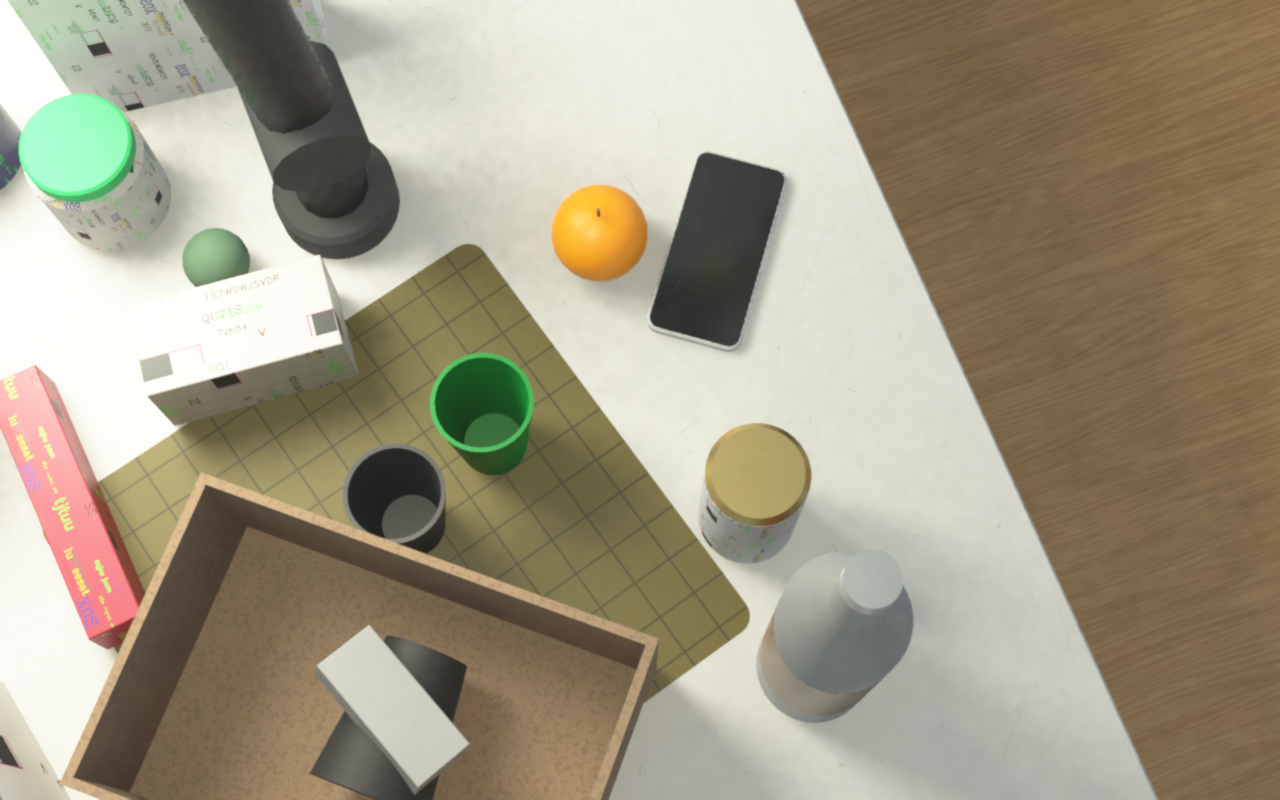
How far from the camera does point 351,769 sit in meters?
1.04

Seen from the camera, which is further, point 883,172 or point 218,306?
point 883,172

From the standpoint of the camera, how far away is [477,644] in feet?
3.73

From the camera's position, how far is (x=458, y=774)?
1.11 meters

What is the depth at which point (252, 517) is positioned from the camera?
1.11 m

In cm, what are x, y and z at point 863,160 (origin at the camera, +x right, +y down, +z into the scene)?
(16.3, -17.5, 124.5)

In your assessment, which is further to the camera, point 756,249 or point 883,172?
point 883,172

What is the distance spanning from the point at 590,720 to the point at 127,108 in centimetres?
56.0

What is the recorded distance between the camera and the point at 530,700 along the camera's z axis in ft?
3.70

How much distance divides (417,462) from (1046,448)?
95.0 centimetres

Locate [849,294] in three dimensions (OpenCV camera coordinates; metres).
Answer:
(0.149, -0.075, 1.215)

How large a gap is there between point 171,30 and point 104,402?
0.856 feet

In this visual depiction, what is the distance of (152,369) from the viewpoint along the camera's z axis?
1122 millimetres

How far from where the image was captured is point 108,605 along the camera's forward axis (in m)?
1.10

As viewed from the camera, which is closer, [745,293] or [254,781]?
[254,781]

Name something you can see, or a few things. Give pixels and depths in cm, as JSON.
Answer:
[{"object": "bottle", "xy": [834, 634], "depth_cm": 91.5}, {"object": "ball", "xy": [215, 257], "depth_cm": 117.3}]

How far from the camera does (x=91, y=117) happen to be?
1.15 meters

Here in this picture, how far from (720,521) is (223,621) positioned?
0.34 meters
